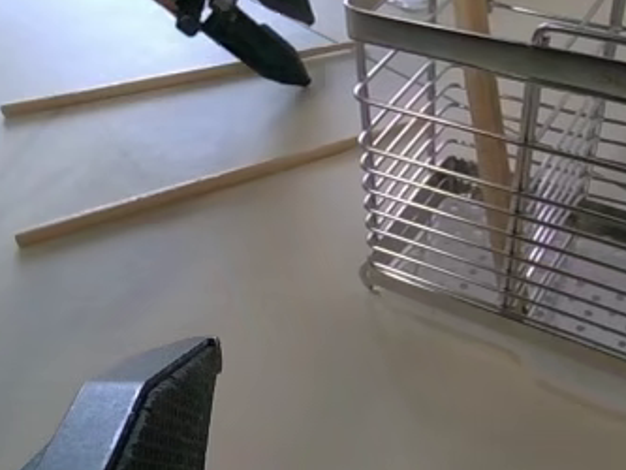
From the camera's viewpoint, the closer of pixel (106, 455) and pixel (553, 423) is pixel (106, 455).
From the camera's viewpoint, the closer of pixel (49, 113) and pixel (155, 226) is pixel (155, 226).
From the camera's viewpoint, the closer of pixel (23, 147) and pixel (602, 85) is pixel (602, 85).
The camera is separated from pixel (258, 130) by 45.6 centimeters.
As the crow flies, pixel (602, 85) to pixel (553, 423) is 13.9 centimeters.
